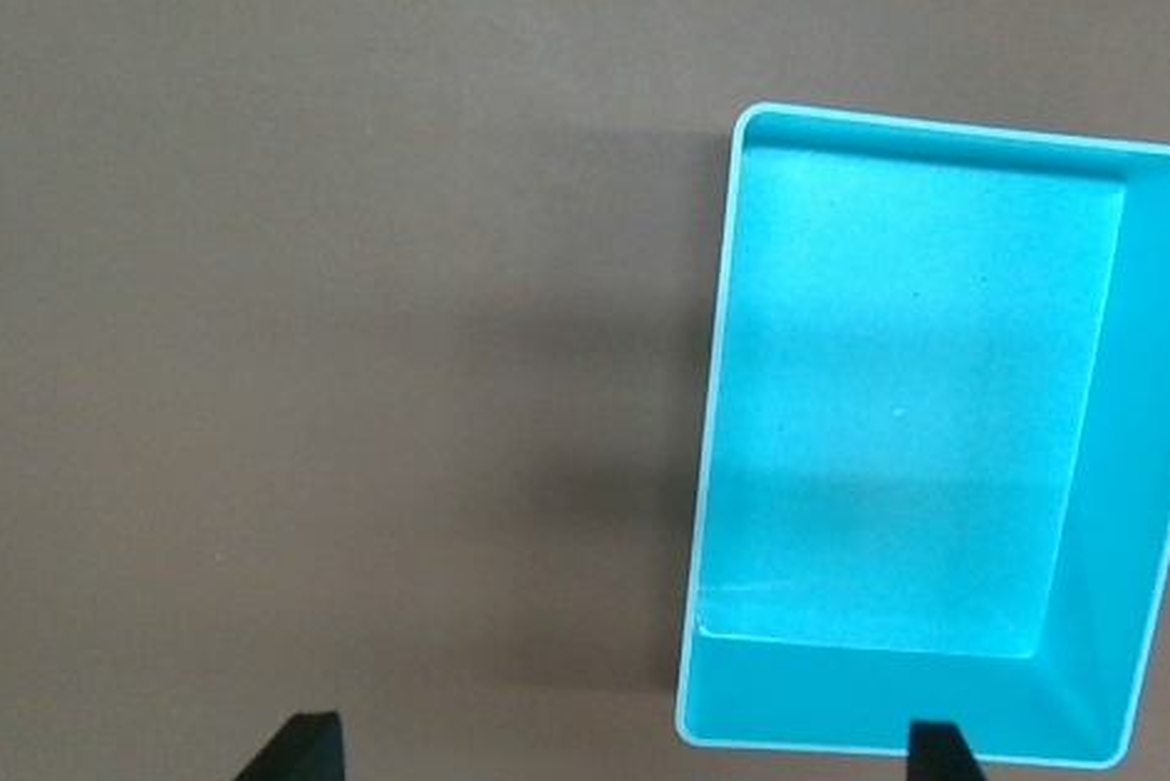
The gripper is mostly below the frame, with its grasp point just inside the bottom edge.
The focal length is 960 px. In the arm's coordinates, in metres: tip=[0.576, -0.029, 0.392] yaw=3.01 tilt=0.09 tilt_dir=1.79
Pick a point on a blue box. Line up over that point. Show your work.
Blue box: at (1136, 467)
Where the gripper would land: (651, 366)
Offset right in the image: about 0.256 m
Offset up in the image: about -0.049 m
Image right, in the arm's axes = (cos(yaw), sin(yaw)) = (cos(3.01), sin(3.01)) = (-0.991, 0.131)
Image up, in the arm's axes = (-sin(yaw), cos(yaw)) = (-0.131, -0.991)
Move = offset right * image right + offset up * image up = 0.256 * (-0.991, 0.131) + (-0.049) * (-0.131, -0.991) = (-0.247, 0.082) m
Goal = tip + move = (0.576, -0.029) + (-0.247, 0.082) = (0.329, 0.053) m
Distance to move = sqrt((-0.247)^2 + 0.082^2) = 0.260 m
Lined up before moving (within 0.02 m)? 0.260 >= 0.02, so no
